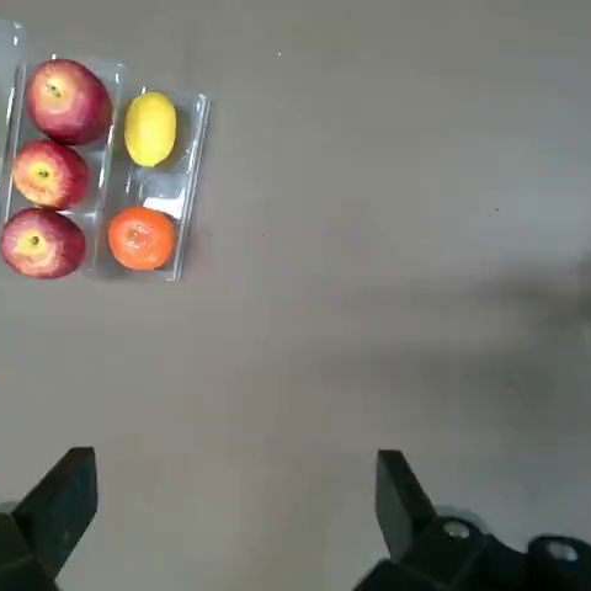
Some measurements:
The orange, left of the hand or right of it? -> left
Distance the end effector must still advance to come level with the orange? -> 15.7 inches
In the picture from the camera on the wrist, what's the up/down difference between the orange and the gripper's direction line? -> 3.2 inches up
